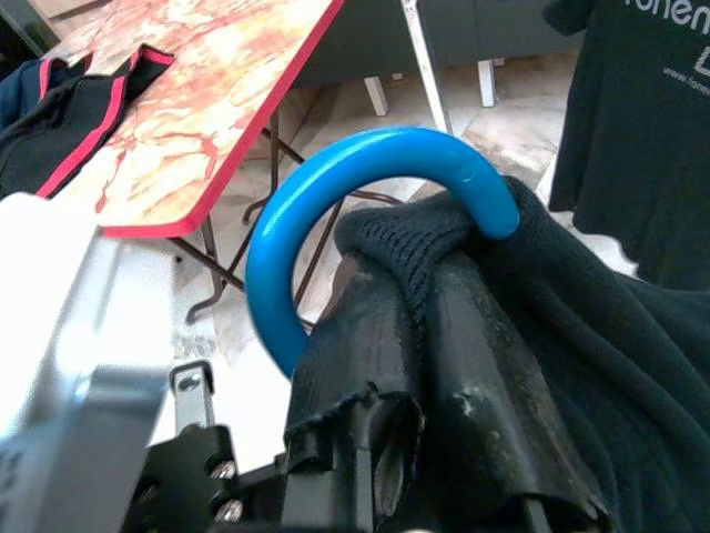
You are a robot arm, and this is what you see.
What depth does the camera see the spot at pixel (107,438) at, in mm? Format: JSON -> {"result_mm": 94}
From where this photo was taken, how far away is the spot at pixel (495,342), in mm? Format: JSON -> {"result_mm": 62}
Depth reading at the spot at pixel (261,114), in mm? Format: JSON -> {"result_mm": 494}
How far does the camera sit from the spot at pixel (642,452), in mm? Format: JSON -> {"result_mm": 107}
How far is the spot at pixel (261,114) to the spot at pixel (642,452), in mm? Format: JSON -> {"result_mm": 472}
Does the spot at pixel (692,414) appear closer to the camera than the spot at pixel (288,263) in this picture? Format: JSON -> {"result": false}
